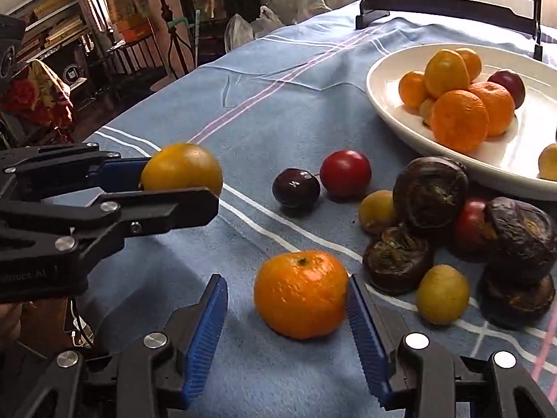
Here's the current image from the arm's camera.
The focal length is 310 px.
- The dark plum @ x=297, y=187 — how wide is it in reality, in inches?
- 1.1 in
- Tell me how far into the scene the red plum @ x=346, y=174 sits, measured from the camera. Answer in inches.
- 7.2 in
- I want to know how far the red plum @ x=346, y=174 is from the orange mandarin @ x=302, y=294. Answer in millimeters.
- 90 mm
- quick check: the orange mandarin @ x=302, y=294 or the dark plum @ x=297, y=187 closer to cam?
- the orange mandarin
